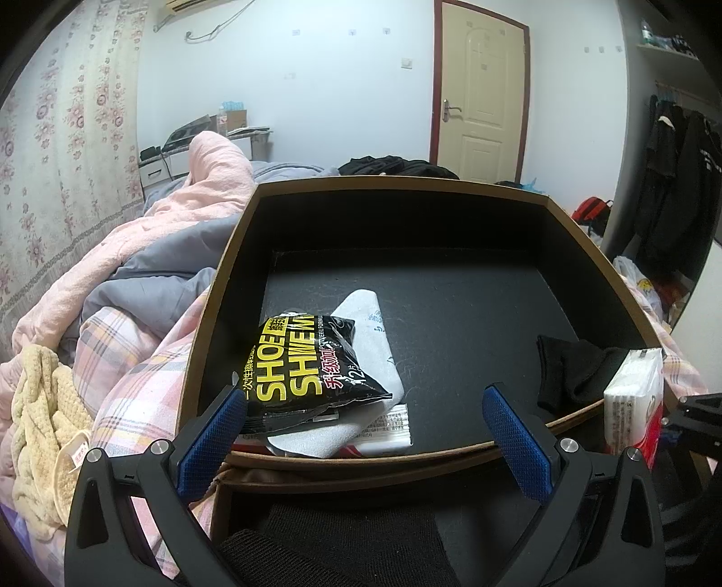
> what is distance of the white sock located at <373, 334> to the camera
about 21.7 centimetres
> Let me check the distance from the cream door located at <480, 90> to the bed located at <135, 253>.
about 252.4 centimetres
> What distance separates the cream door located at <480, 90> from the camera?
about 163.1 centimetres
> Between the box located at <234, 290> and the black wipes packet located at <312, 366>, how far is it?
about 8.4 centimetres
